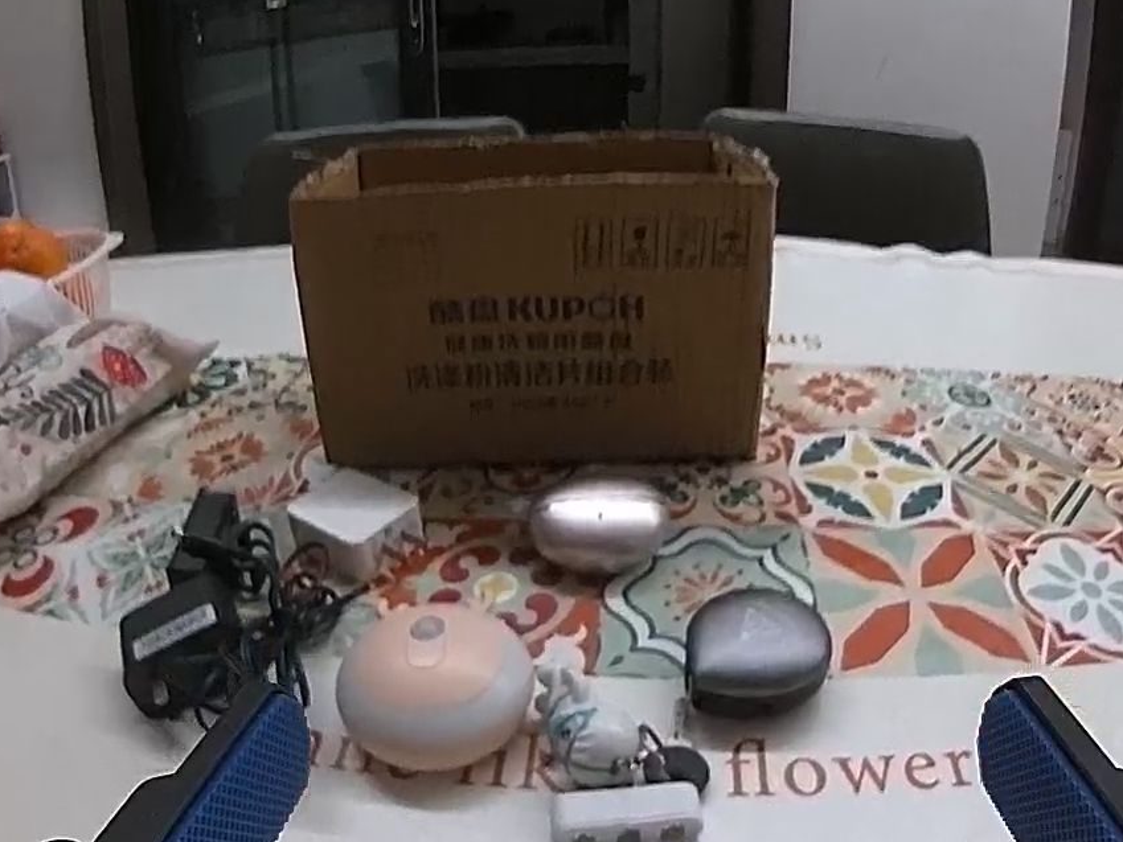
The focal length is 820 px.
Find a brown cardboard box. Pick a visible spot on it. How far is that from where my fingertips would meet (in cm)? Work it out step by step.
Where the fingertips would meet: pixel (647, 677), depth ≈ 12.9 cm
Brown cardboard box: pixel (499, 298), depth ≈ 36.8 cm
Ahead = object depth − fingertip depth = 36.8 − 12.9 = 23.9 cm
Right of the fingertips ≈ -6.6 cm
Down from the fingertips ≈ -10.8 cm
Straight-line distance = √(ahead² + right² + down²) = √(23.9² + (-6.6)² + (-10.8)²) = 27.0 cm
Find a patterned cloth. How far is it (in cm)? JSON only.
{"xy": [955, 518], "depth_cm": 38.7}
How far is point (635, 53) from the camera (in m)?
1.634
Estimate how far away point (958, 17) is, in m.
1.344
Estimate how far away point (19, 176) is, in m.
1.513
